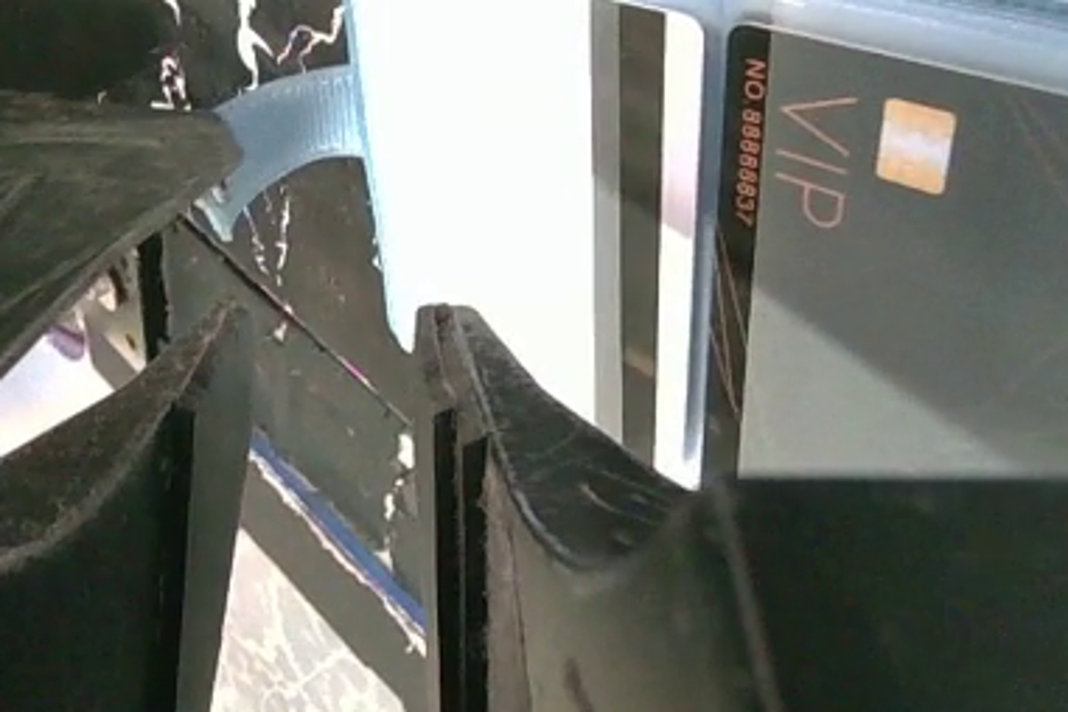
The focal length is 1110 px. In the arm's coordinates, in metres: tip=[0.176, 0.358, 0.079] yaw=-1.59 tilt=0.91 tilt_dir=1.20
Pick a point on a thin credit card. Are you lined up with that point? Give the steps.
Thin credit card: at (940, 242)
Going straight down, the gripper lands at: (578, 190)
Offset right in the picture ≈ 0.054 m
Offset up in the picture ≈ 0.020 m, after correcting for the viewing angle (in raw pixels, the point is below the landing spot)
Picture right, in the arm's axes = (cos(yaw), sin(yaw)) = (cos(-1.59), sin(-1.59)) = (-0.019, -1.000)
Picture up, in the arm's axes = (-sin(yaw), cos(yaw)) = (1.000, -0.019)
Move = offset right · picture right + offset up · picture up = 0.054 · (-0.019, -1.000) + 0.020 · (1.000, -0.019) = (0.019, -0.054) m
New position = tip + move = (0.176, 0.358) + (0.019, -0.054) = (0.195, 0.304) m
Distance to move = √(0.019² + (-0.054)²) = 0.057 m
Lined up (within 0.02 m)? 0.057 ≥ 0.02, so no
